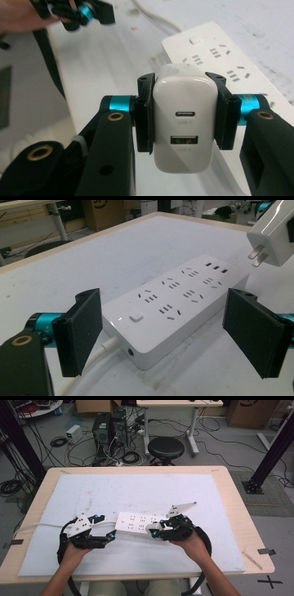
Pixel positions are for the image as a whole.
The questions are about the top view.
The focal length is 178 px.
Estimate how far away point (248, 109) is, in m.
0.086
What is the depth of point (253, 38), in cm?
27.1
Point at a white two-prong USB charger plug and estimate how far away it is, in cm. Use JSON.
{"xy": [184, 122], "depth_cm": 9.5}
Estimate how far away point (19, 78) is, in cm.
127.9
